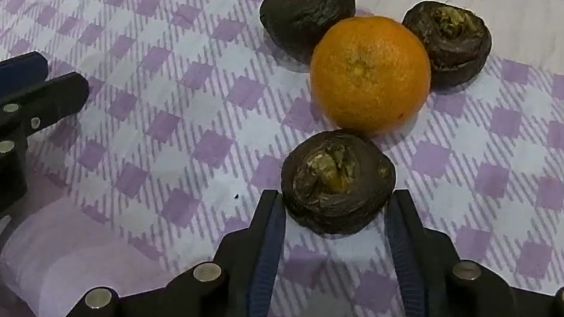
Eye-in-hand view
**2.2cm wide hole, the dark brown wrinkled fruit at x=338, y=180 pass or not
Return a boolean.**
false

